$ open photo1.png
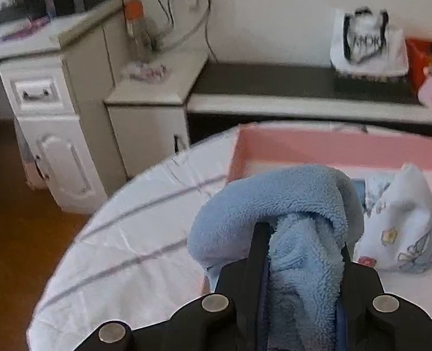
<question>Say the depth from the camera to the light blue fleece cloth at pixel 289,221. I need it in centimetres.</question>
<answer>approximately 10.4 cm</answer>
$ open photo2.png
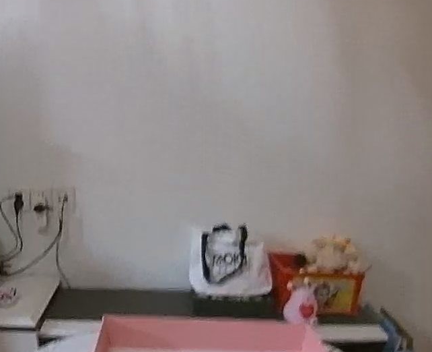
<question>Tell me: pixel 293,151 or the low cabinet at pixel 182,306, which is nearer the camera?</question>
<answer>the low cabinet at pixel 182,306</answer>
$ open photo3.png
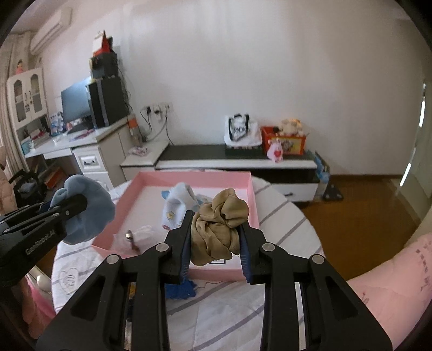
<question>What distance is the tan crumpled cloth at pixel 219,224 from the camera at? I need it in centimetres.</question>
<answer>approximately 9.8 cm</answer>
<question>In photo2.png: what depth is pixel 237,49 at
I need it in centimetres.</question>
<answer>approximately 161.8 cm</answer>
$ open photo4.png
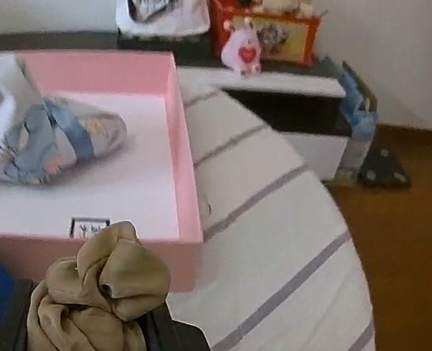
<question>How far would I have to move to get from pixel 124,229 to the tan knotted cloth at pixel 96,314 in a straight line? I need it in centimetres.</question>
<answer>approximately 2.4 cm</answer>
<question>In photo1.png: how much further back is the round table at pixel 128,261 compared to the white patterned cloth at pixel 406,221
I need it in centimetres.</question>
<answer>approximately 6.1 cm</answer>
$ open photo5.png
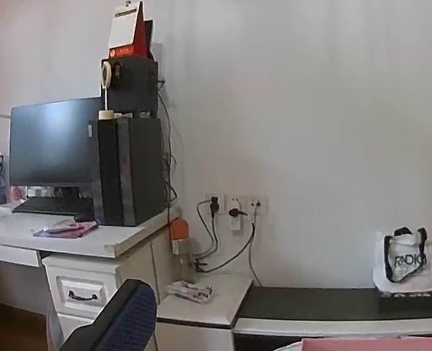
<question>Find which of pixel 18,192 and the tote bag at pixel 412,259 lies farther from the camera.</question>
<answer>pixel 18,192</answer>
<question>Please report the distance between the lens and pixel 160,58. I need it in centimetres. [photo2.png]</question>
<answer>approximately 157.8 cm</answer>
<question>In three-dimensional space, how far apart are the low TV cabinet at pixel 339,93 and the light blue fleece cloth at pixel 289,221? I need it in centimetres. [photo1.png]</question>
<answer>approximately 121.0 cm</answer>
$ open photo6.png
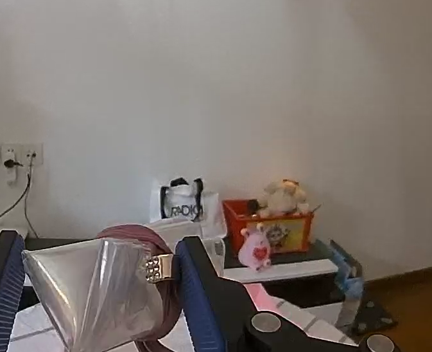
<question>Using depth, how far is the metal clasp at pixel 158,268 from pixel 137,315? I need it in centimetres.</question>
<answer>approximately 1.5 cm</answer>
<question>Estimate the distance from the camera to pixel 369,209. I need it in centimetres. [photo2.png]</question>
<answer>approximately 177.6 cm</answer>
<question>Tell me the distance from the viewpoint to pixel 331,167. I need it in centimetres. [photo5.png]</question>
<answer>approximately 157.5 cm</answer>
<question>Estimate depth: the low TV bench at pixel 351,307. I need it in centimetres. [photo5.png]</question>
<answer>approximately 136.2 cm</answer>
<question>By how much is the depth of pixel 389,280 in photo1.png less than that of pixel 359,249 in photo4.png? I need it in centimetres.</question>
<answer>108.9 cm</answer>
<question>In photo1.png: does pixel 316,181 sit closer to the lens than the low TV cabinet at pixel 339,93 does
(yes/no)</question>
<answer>yes</answer>
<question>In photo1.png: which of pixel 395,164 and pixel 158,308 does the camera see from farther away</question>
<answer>pixel 395,164</answer>
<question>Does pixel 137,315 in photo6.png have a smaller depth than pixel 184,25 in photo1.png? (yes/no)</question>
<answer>yes</answer>
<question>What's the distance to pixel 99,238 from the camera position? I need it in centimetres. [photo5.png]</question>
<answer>approximately 132.7 cm</answer>
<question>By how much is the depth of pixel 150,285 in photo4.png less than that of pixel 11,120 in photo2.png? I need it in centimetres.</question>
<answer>141.2 cm</answer>
